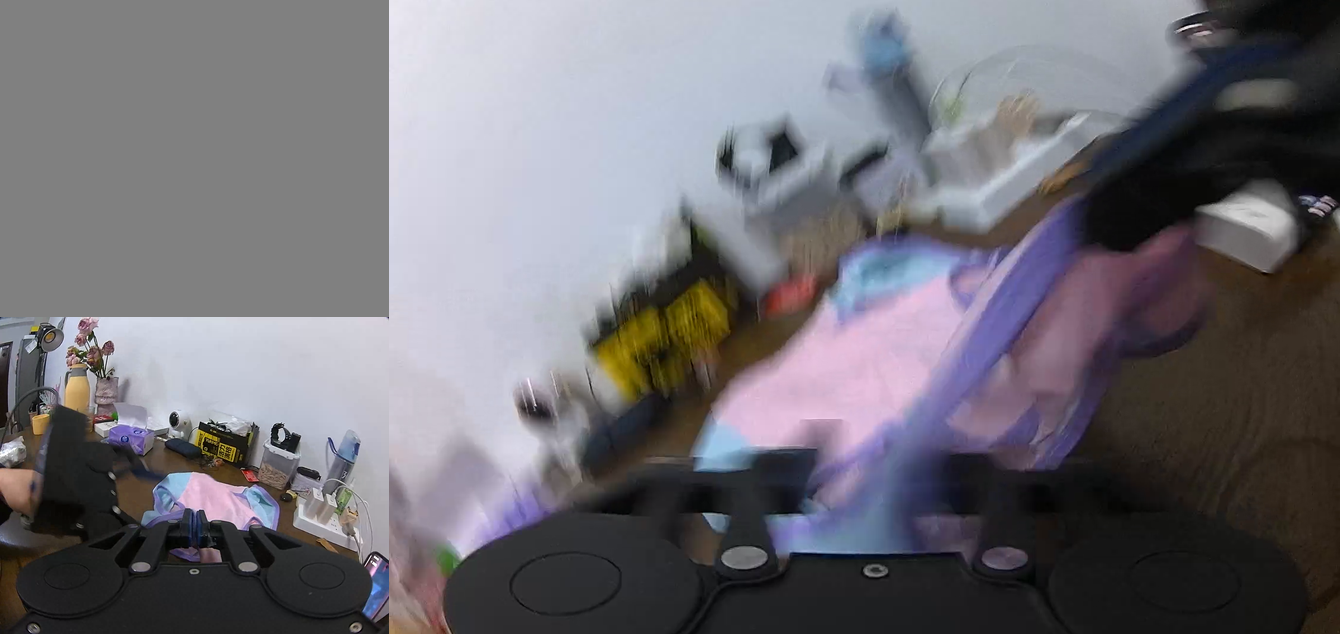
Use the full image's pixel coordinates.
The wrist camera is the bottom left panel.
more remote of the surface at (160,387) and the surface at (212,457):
surface at (160,387)
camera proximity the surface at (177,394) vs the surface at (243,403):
surface at (243,403)
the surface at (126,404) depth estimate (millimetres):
516
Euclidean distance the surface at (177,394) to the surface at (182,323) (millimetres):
337
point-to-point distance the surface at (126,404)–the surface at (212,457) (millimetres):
338
